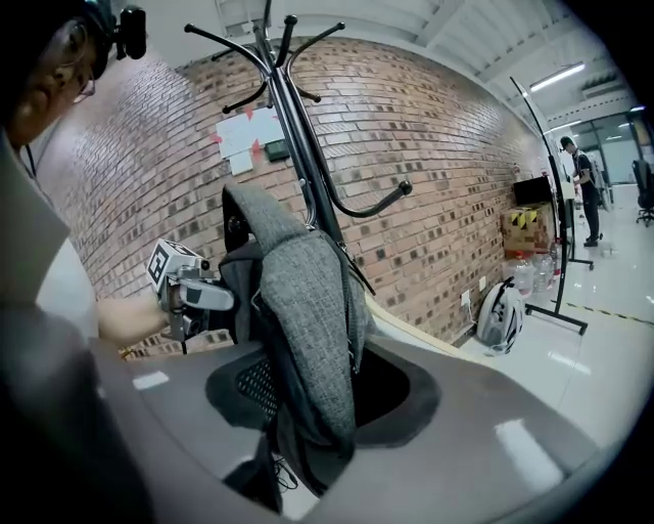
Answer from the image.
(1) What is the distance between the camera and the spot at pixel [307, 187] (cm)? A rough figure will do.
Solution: approximately 21 centimeters
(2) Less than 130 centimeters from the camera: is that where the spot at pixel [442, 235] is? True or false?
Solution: true
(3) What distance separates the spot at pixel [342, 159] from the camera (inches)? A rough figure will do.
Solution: approximately 24 inches
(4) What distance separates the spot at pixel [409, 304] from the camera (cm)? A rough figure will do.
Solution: approximately 73 centimeters
